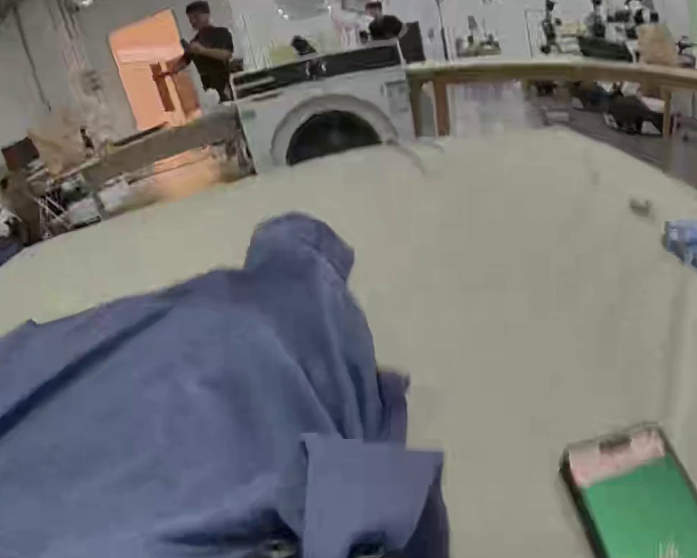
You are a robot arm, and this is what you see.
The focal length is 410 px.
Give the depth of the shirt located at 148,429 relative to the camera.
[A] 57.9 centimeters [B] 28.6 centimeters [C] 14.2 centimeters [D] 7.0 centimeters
B
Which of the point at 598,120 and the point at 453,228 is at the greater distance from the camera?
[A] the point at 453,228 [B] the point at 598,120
B
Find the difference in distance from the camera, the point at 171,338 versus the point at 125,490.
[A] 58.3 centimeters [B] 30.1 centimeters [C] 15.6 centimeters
C
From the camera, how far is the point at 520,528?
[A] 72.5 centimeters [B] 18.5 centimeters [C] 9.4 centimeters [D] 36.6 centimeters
B
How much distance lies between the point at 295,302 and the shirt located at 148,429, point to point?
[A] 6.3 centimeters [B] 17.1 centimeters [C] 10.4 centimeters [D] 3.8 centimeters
B
